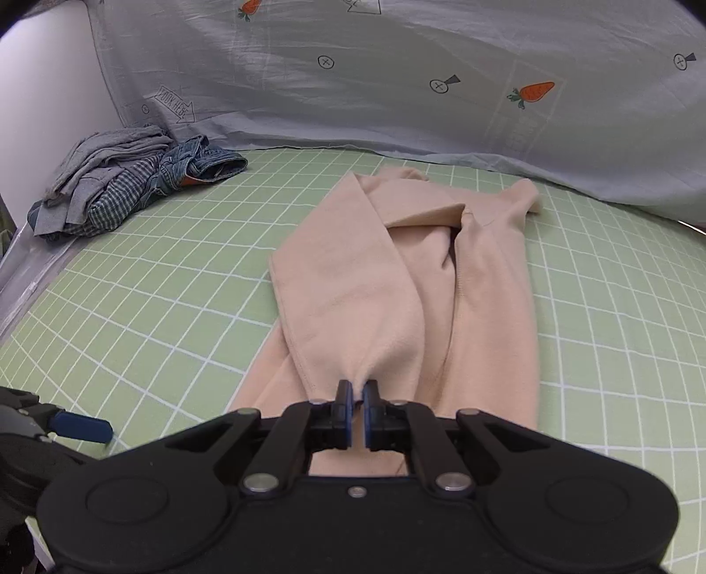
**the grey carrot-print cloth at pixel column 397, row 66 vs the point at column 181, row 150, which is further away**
the point at column 181, row 150

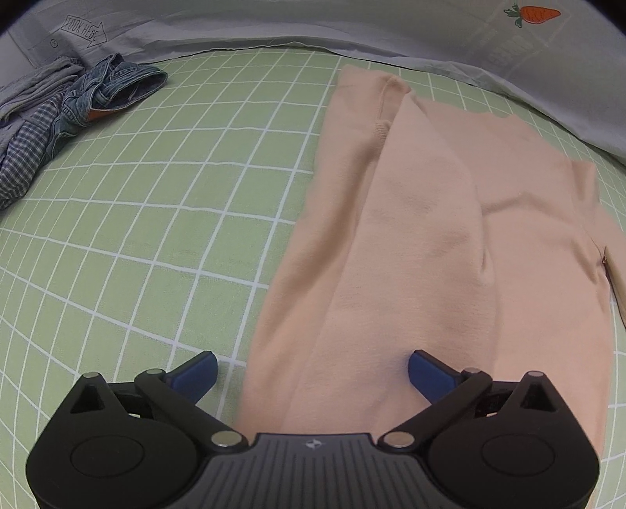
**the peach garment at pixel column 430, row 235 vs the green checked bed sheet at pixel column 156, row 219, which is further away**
the green checked bed sheet

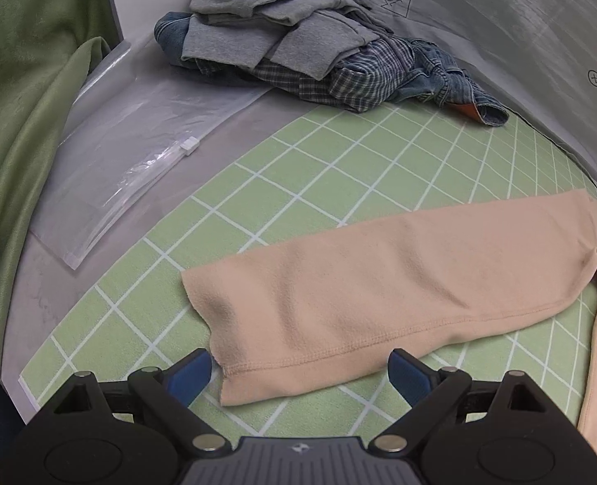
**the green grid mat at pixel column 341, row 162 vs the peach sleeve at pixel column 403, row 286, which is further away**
the green grid mat

